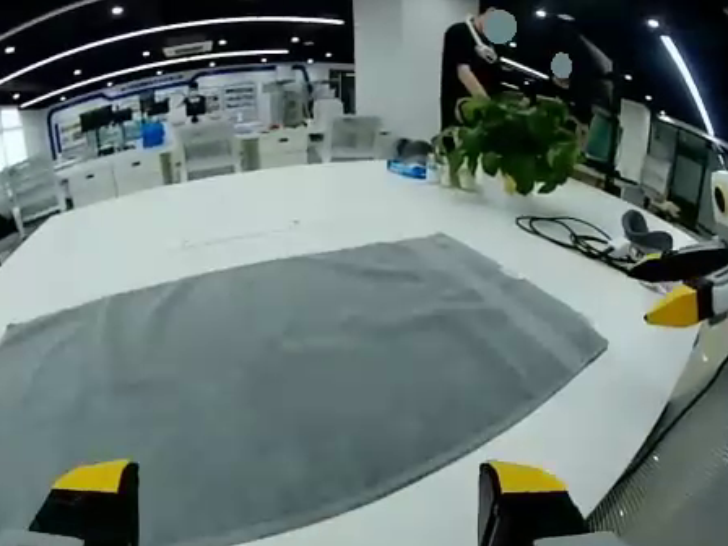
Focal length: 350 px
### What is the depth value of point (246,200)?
The range from the camera to point (246,200) is 75.9cm.

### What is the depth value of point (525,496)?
The range from the camera to point (525,496) is 7.7cm.

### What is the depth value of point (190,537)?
The range from the camera to point (190,537) is 13.9cm.

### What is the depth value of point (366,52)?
The range from the camera to point (366,52) is 342.1cm.

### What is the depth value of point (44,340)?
The range from the camera to point (44,340) is 27.4cm.

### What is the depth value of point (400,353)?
The range from the camera to point (400,353) is 31.0cm.

